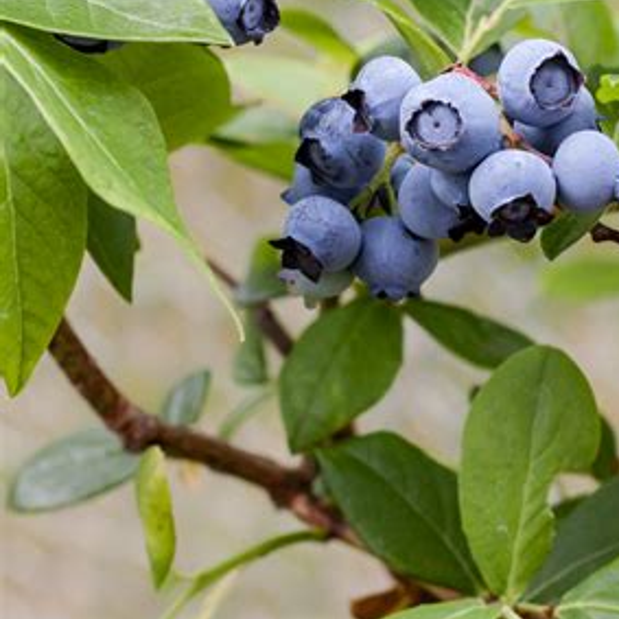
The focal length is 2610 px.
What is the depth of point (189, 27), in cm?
35.4
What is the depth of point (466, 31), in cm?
43.4
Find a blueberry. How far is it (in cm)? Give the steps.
Position in the image: (449, 123)
Endpoints: (401, 112), (499, 134)
Apparent size = sqrt((499 - 401)**2 + (134 - 112)**2) = 100 px
Real size ~ 1.4 cm
Distance = focal length * real size / apparent size = 2610 * 1.4 / 100 = 36.5 cm
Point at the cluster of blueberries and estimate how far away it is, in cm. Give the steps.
Position in the image: (442, 167)
Endpoints: (272, 241), (596, 110)
Apparent size = sqrt((596 - 272)**2 + (241 - 110)**2) = 349 px
Real size ~ 5.1 cm
Distance = focal length * real size / apparent size = 2610 * 5.1 / 349 = 38.1 cm
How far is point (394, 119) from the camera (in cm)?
38.3
